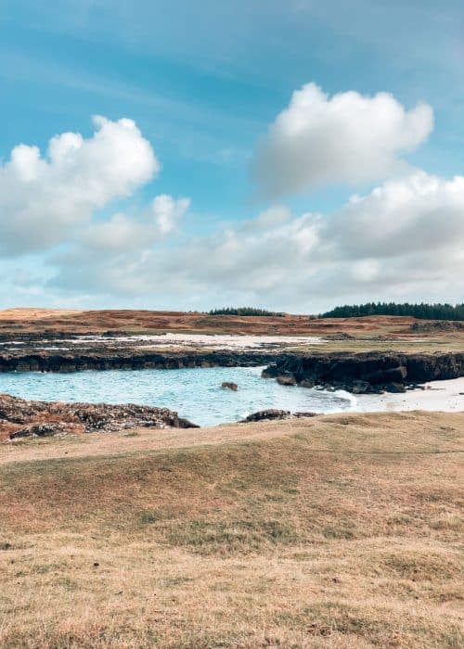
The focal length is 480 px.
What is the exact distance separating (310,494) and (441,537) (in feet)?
15.6

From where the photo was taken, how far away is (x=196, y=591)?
10219mm

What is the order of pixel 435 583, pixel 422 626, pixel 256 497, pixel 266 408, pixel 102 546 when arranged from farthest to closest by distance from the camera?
pixel 266 408 → pixel 256 497 → pixel 102 546 → pixel 435 583 → pixel 422 626

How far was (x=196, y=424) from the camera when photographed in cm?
4031

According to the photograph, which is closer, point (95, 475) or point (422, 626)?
point (422, 626)

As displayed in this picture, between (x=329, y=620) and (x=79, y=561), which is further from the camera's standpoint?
(x=79, y=561)

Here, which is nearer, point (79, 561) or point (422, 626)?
point (422, 626)

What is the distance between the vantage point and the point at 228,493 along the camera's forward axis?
711 inches

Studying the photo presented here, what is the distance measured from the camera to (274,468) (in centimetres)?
2048

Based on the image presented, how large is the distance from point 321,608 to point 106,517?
8.90 metres

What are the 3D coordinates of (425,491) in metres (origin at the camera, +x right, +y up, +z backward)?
(7.15, -6.19, -17.84)

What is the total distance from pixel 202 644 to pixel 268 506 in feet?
29.2

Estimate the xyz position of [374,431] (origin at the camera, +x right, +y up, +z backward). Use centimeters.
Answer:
(817, -615, -2772)

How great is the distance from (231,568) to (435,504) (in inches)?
335

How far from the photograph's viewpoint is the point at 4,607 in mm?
9586

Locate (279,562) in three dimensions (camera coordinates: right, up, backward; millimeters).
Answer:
(1247, -6208, -12602)

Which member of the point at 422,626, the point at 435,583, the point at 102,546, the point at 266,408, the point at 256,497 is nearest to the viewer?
the point at 422,626

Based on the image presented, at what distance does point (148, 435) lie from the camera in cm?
2897

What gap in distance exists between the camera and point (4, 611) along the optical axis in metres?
9.41

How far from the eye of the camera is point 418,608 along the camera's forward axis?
971cm

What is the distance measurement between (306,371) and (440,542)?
2208 inches

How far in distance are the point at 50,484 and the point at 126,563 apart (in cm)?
728

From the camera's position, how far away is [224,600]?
974cm
